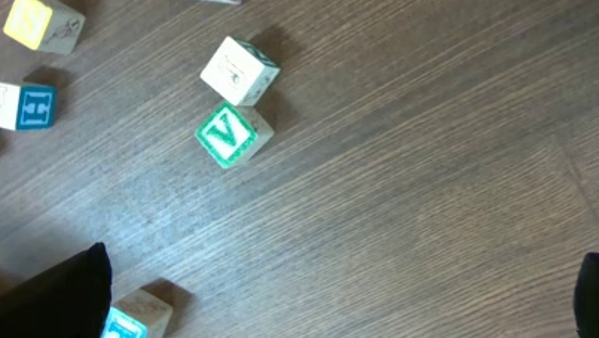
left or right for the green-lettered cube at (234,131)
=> Going by the photo, left.
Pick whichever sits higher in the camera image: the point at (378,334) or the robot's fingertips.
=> The robot's fingertips are higher in the camera image.
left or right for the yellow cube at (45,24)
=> Going by the photo, left.
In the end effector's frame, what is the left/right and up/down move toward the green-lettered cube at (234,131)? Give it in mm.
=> Move the gripper 64 mm to the left and 62 mm down.
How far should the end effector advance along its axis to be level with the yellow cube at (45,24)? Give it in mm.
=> About 223 mm, forward only.
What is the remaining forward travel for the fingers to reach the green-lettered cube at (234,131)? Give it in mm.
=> 174 mm along the approach axis.
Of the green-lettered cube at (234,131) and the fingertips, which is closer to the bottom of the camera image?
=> The fingertips are closer to the bottom edge than the green-lettered cube at (234,131).
